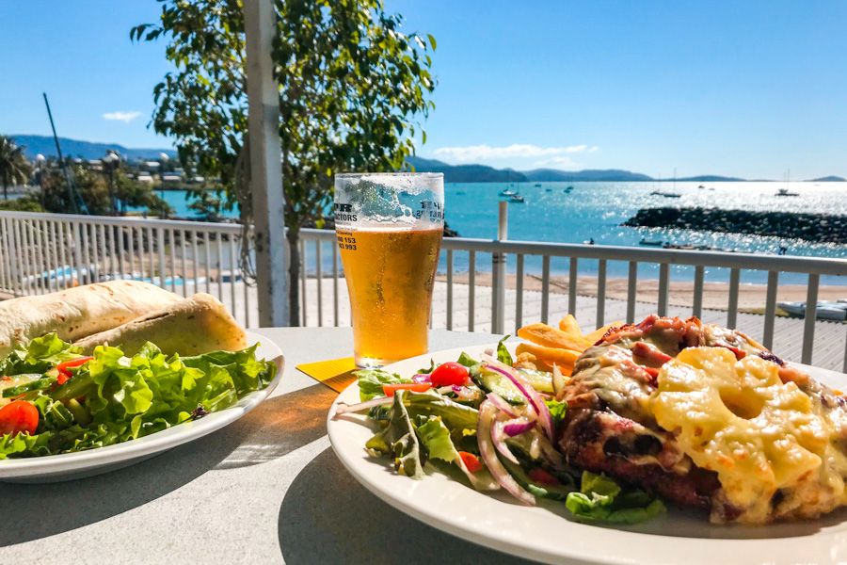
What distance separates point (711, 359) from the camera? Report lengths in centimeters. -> 36.1 cm.
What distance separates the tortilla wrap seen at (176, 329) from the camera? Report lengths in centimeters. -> 53.6 cm.
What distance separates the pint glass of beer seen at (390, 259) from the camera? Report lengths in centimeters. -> 57.5 cm.
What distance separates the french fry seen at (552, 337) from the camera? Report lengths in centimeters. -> 53.4 cm.
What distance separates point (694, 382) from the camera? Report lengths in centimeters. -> 34.8 cm.
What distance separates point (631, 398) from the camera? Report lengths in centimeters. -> 35.7 cm.
